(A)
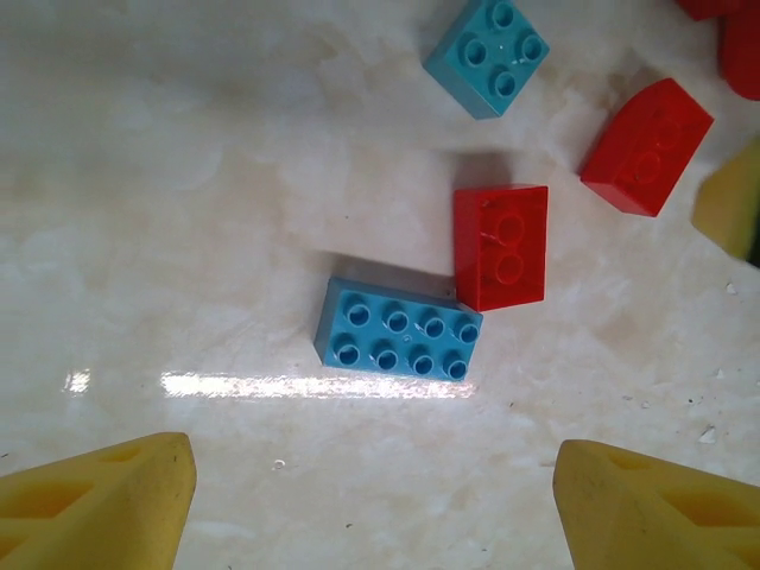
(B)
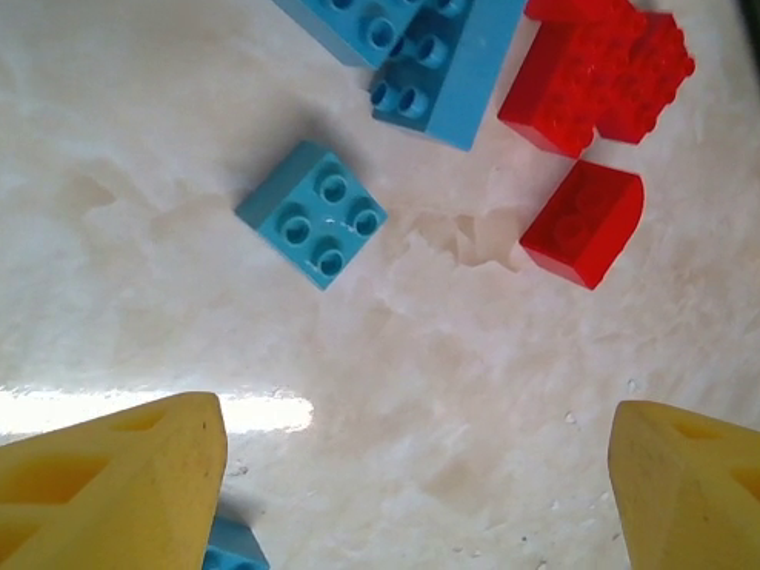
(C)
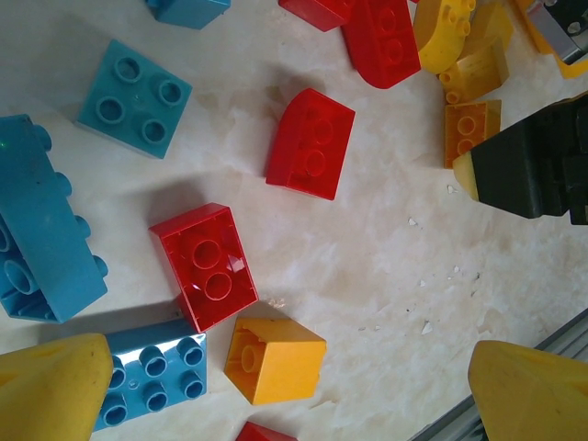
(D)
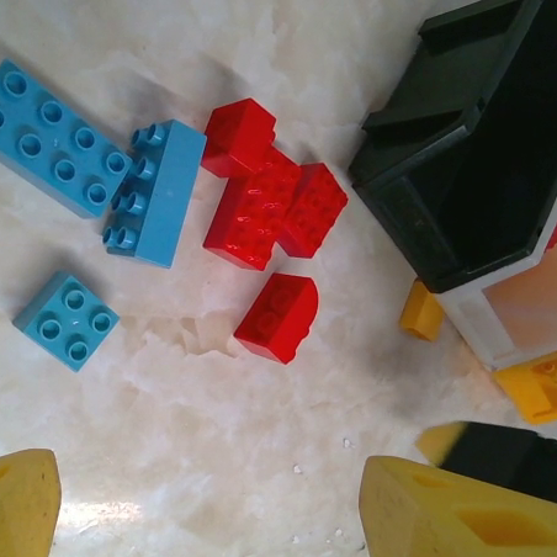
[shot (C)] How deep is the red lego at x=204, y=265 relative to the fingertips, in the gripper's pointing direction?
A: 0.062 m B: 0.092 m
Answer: A
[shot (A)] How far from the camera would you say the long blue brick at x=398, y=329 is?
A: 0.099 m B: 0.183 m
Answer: B
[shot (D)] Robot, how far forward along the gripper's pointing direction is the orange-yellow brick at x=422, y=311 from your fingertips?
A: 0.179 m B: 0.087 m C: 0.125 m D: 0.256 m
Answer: D
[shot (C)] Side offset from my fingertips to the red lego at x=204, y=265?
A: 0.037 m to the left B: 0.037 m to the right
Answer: A
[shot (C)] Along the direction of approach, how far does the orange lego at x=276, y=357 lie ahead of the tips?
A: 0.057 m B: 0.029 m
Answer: A
